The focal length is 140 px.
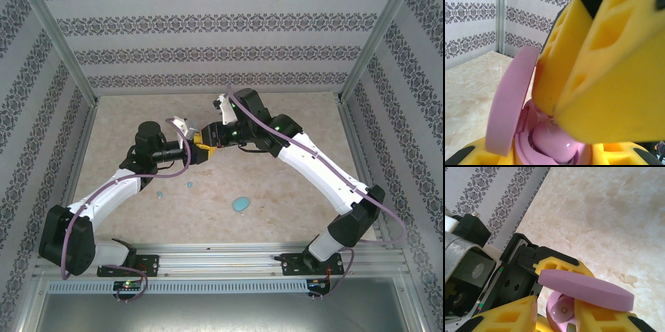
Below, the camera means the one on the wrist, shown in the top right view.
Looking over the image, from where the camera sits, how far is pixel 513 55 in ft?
2.722

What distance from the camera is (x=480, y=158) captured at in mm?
60

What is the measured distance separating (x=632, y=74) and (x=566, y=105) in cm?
1.8

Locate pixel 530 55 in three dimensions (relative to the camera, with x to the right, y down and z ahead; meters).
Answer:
(-0.010, -0.014, 0.065)

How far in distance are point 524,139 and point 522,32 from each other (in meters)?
0.755

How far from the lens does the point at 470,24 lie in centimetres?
58.3

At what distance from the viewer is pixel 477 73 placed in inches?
22.22

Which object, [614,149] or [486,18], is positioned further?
[486,18]

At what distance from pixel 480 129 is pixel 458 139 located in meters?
0.054

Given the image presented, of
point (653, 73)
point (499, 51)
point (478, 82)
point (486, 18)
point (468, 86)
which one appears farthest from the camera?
point (499, 51)

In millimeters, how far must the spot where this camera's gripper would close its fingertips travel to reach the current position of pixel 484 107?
408

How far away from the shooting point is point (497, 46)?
0.802 meters

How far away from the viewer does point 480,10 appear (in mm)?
608

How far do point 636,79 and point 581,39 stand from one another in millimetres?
49

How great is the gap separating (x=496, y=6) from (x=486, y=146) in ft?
2.637

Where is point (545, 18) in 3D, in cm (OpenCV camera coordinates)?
(-3.6, -32.6, 67.0)

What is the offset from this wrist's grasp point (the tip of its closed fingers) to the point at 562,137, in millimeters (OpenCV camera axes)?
(4, -10, -34)

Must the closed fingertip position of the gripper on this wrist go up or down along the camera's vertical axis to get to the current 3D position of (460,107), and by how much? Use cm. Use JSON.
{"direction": "down", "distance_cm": 3.9}

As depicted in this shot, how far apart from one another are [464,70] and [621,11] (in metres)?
0.661

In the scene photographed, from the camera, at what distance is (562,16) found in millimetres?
81

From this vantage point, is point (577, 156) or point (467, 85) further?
point (467, 85)

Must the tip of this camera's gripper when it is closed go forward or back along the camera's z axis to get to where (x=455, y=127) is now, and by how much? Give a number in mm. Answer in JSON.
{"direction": "forward", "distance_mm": 264}

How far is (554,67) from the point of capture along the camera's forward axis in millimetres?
66

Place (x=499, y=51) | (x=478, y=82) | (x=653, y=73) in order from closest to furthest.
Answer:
1. (x=653, y=73)
2. (x=478, y=82)
3. (x=499, y=51)

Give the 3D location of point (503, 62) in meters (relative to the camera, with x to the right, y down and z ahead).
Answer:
(-0.250, -0.106, 0.688)

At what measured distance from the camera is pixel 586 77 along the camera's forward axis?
35 mm

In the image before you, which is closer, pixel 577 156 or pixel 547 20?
pixel 577 156
